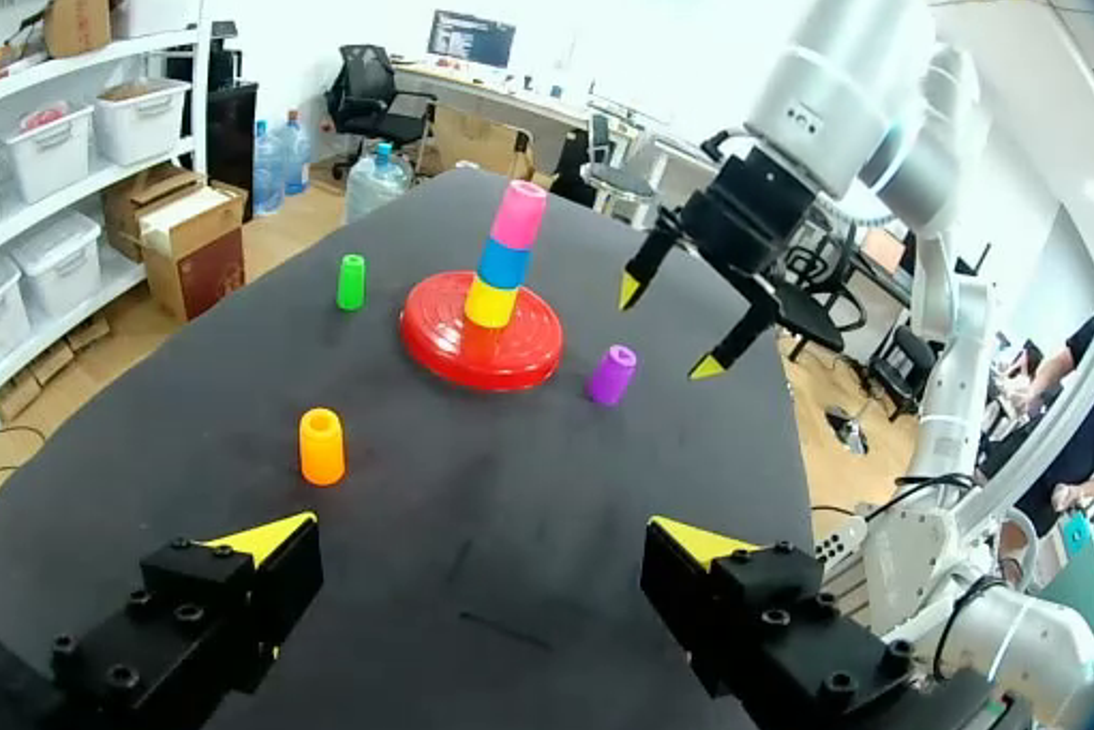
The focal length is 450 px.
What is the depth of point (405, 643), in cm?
23.5
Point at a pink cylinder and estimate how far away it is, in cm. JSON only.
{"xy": [525, 200], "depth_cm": 37.4}
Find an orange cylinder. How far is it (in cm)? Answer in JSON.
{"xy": [322, 427], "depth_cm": 28.7}
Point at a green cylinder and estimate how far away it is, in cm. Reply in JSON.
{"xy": [354, 266], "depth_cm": 43.3}
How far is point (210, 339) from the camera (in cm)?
37.1
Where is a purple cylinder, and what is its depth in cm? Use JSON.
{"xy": [615, 371], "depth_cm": 42.6}
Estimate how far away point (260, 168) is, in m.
1.848
